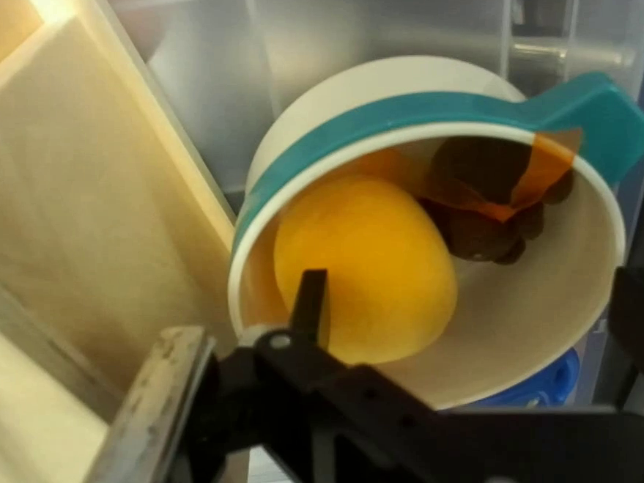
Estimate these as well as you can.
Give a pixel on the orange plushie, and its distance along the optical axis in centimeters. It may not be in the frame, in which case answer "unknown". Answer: <379, 259>, 16.5 centimeters
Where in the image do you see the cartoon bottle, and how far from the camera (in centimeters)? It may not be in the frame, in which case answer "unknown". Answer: unknown
